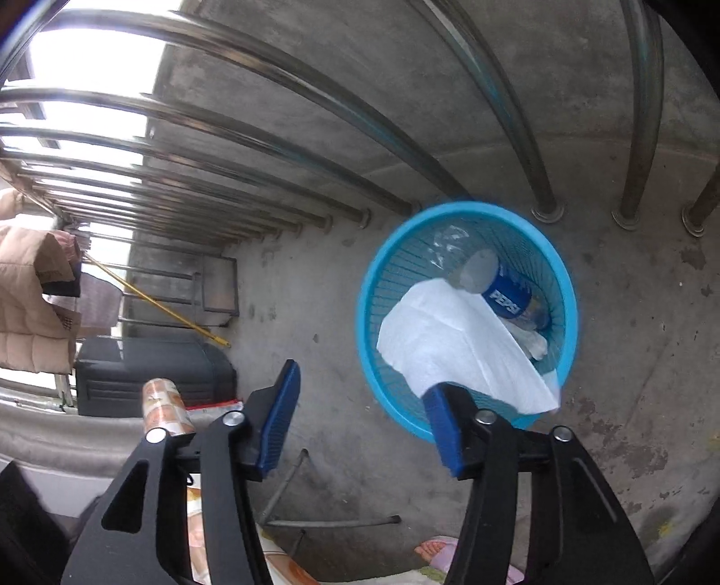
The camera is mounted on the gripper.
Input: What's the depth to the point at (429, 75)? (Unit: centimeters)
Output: Roughly 29.3 cm from the viewpoint.
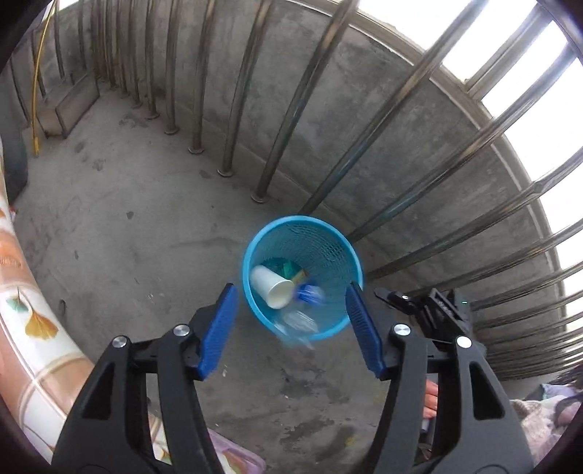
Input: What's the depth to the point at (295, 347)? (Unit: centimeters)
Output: Roughly 55.8 cm from the viewpoint.
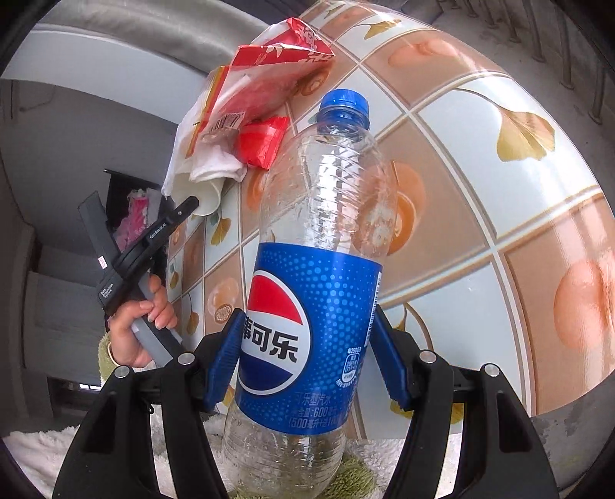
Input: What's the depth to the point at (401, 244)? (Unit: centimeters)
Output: Roughly 11.3 cm from the viewpoint.
